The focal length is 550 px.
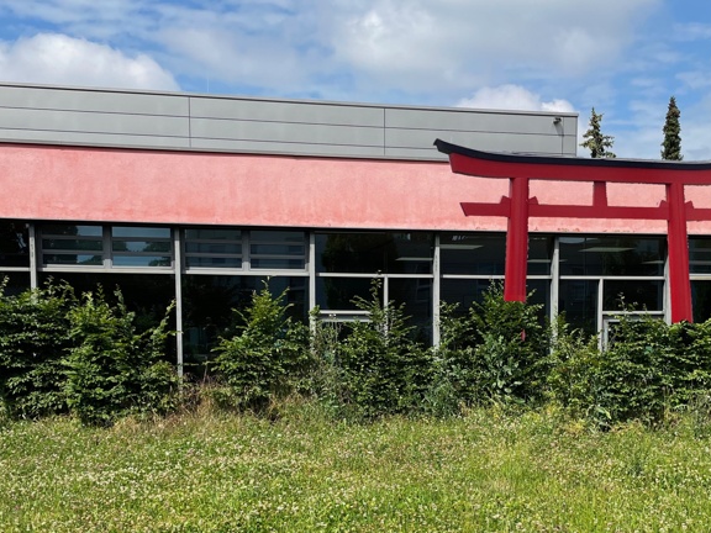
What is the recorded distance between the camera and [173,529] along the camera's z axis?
13.9 ft

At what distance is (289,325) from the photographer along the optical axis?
7898 mm

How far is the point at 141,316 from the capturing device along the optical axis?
29.6 ft

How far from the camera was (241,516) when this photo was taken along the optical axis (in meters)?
4.42

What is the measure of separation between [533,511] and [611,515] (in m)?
0.61

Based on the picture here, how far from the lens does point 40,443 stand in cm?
635

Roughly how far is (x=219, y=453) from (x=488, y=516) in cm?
302

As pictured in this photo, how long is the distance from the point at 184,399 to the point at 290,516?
3.59 metres

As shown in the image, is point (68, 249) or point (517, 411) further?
point (68, 249)

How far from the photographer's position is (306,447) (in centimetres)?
622

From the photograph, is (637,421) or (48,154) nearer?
(637,421)

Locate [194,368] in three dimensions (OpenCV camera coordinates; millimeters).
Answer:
(-2684, 1697, 9124)

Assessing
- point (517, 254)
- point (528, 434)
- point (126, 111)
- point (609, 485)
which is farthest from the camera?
point (126, 111)

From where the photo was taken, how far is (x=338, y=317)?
9.54m

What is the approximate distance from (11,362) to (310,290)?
14.8 ft

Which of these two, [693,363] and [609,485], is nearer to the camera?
[609,485]

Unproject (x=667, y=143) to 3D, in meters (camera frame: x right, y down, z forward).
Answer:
(21.60, -8.51, 38.26)

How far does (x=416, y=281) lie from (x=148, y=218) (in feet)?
15.4

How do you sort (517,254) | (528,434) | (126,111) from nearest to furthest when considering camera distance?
(528,434) → (517,254) → (126,111)

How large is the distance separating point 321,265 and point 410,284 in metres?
1.63

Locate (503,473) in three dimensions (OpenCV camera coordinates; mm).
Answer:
(1444, 2025, 5392)

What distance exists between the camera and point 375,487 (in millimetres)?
4998

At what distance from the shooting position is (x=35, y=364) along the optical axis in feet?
24.7
